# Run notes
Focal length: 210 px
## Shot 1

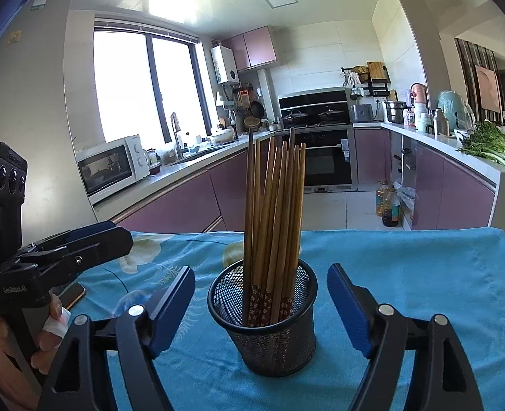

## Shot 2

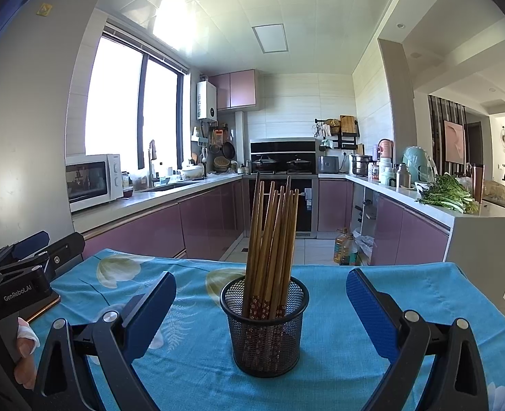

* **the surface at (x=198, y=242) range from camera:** 1.5 meters
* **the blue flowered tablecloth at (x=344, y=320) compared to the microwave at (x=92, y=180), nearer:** the blue flowered tablecloth
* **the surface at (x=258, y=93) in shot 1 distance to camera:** 2.7 meters
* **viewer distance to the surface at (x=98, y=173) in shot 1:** 0.8 meters
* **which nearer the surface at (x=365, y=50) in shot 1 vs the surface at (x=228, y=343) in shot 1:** the surface at (x=228, y=343) in shot 1
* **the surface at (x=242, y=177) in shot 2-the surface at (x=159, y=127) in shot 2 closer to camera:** the surface at (x=159, y=127) in shot 2
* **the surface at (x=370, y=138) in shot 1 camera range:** 1.9 meters
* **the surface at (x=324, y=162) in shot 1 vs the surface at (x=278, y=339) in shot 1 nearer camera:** the surface at (x=278, y=339) in shot 1
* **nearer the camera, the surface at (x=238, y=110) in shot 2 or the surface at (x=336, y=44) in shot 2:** the surface at (x=336, y=44) in shot 2
